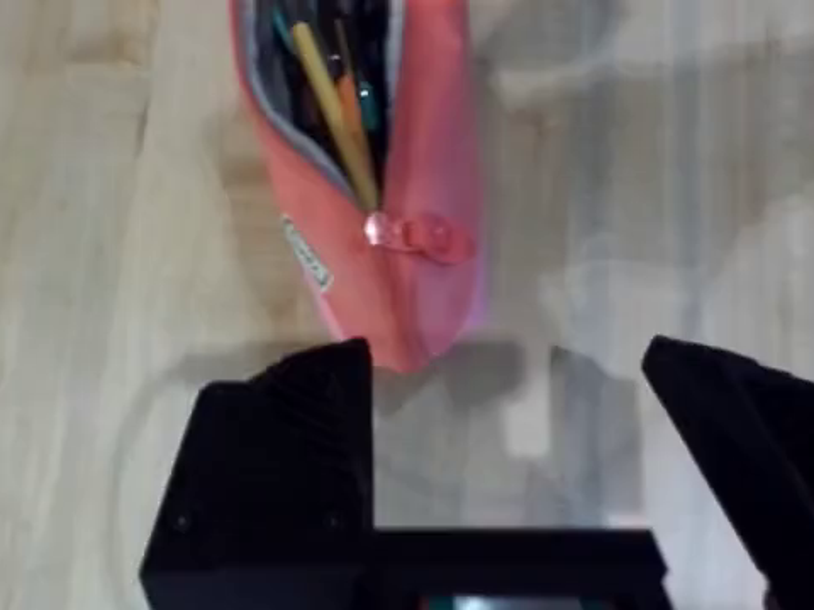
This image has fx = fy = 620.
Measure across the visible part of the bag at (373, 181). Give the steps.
Physical span ≈ 9.0 cm
Edges: (273, 189), (481, 173)
Apparent span = √((481 - 273)² + (189 - 173)²) = 209 px
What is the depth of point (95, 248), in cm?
31.8
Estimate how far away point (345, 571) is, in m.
0.106
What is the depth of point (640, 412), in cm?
30.9
